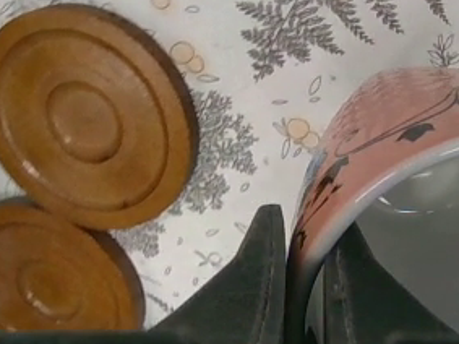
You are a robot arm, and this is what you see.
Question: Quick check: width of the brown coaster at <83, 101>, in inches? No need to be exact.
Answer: about 4 inches

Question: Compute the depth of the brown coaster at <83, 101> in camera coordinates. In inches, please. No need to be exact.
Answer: about 11 inches

